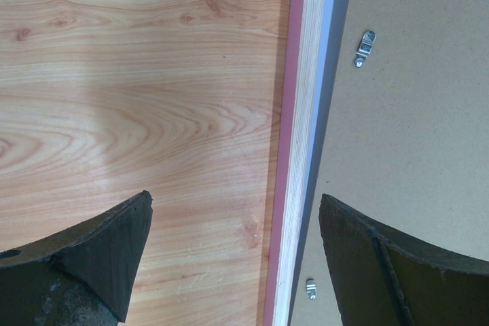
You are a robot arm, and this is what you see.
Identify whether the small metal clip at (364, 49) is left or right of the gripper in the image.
right
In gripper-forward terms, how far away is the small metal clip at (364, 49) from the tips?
roughly 13.7cm
